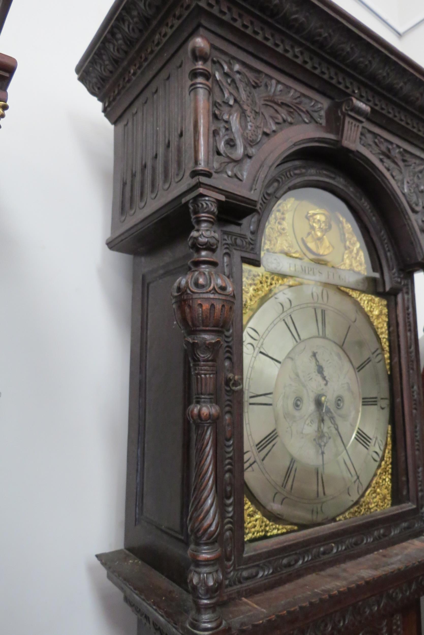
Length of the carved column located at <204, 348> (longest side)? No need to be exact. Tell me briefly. Maybe 0.43 meters.
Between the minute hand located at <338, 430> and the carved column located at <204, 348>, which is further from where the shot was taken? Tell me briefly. It would be the minute hand.
